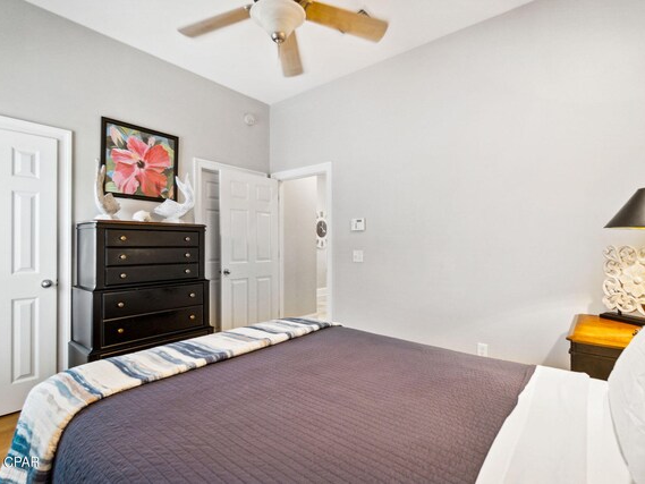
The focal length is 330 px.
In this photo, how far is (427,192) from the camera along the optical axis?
2.90 m

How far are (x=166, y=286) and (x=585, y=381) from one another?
102 inches

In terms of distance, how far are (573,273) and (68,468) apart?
2.75 meters

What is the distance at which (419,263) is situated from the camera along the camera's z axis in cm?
294

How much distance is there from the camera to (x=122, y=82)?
2.86m

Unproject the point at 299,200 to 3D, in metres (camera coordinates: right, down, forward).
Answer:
(-0.32, -0.59, 4.71)

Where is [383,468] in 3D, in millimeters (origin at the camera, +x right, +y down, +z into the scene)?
(135, 499, 736)

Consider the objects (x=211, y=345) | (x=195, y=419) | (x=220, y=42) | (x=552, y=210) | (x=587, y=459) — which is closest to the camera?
(x=587, y=459)

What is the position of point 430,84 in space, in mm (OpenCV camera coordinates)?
(937, -1368, 2902)

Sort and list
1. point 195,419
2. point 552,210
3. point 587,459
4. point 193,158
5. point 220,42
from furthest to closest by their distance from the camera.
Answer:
1. point 193,158
2. point 220,42
3. point 552,210
4. point 195,419
5. point 587,459

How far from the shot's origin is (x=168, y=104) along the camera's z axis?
3.16 meters

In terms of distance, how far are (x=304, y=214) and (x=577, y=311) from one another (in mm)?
3312

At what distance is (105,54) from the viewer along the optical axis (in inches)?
108

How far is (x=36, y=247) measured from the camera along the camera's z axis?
7.86ft

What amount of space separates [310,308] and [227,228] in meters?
1.91

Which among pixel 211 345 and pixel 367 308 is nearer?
pixel 211 345

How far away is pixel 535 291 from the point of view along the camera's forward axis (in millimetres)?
2401

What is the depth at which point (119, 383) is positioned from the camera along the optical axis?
113 cm

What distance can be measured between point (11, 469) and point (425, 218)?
2.80 m

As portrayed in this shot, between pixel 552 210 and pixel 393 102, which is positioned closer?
pixel 552 210

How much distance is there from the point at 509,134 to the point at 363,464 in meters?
2.54

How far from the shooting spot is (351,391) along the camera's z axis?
3.68ft

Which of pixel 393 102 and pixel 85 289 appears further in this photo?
pixel 393 102
